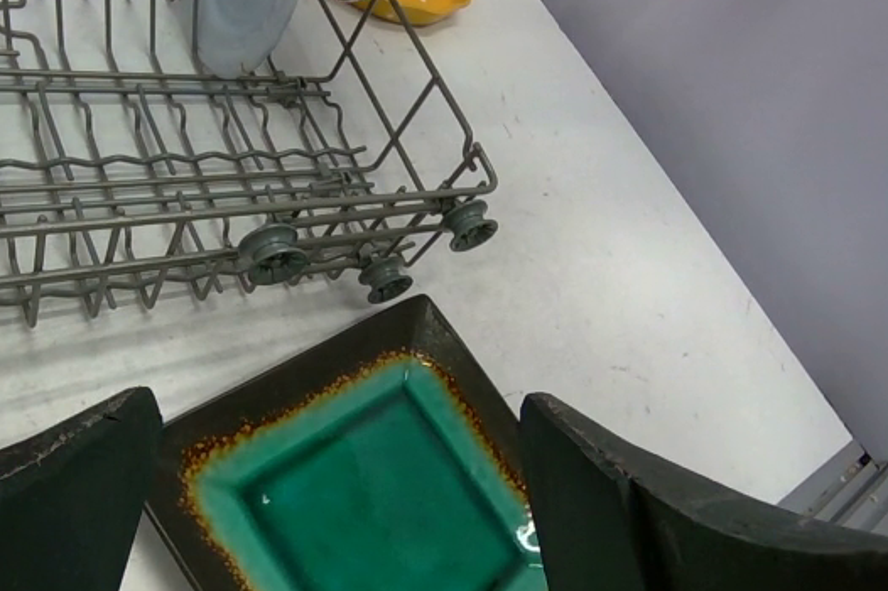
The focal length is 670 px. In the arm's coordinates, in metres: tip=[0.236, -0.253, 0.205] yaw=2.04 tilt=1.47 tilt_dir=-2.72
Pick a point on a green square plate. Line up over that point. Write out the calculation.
Green square plate: at (340, 510)
Where the gripper would land: (157, 580)
Offset right in the picture ~ 0.083 m
Offset up in the picture ~ 0.040 m
Picture right, in the arm's axes = (cos(yaw), sin(yaw)) = (cos(2.04), sin(2.04)) = (-0.452, 0.892)
Picture up, in the arm's axes = (-sin(yaw), cos(yaw)) = (-0.892, -0.452)
Move = offset right * picture right + offset up * picture up = 0.083 * (-0.452, 0.892) + 0.040 * (-0.892, -0.452) = (-0.073, 0.056) m
Goal = tip + move = (0.236, -0.253) + (-0.073, 0.056) = (0.163, -0.197) m
Length of the move = sqrt((-0.073)**2 + 0.056**2) = 0.092 m
Lined up before moving (within 0.02 m)? 0.092 >= 0.02, so no
